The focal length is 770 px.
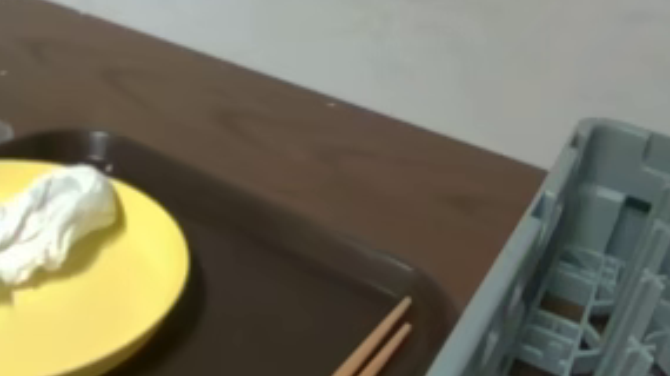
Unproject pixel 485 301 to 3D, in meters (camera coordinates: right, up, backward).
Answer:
(0.052, -0.040, -0.263)

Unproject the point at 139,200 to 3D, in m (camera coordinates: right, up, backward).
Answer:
(-0.108, -0.007, -0.426)

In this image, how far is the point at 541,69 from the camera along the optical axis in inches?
22.73

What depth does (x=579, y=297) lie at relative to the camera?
17.26 inches

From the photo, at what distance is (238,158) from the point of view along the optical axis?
0.536m

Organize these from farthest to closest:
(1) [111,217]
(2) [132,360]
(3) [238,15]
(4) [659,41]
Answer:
(3) [238,15] → (4) [659,41] → (1) [111,217] → (2) [132,360]

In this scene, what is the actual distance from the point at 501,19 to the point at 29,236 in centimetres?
37.3

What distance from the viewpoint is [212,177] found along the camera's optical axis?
18.84 inches

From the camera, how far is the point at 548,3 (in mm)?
559

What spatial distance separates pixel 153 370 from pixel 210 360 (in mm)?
26

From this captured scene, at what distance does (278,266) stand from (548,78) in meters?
0.276

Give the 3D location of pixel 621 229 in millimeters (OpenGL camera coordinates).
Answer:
(172, -25, -453)

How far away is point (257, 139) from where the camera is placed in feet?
1.860

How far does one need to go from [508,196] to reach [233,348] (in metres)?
0.269

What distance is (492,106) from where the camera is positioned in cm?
60.4

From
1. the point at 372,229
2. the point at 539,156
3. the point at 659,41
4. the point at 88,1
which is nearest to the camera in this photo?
the point at 372,229

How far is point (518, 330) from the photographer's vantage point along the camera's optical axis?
1.206 ft

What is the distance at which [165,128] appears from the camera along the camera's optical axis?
1.830 ft

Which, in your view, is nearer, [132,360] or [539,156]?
[132,360]

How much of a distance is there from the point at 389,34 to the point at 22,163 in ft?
1.016

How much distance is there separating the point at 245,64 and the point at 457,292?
33.9cm

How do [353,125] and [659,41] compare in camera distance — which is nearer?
[659,41]

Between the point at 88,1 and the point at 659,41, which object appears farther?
the point at 88,1
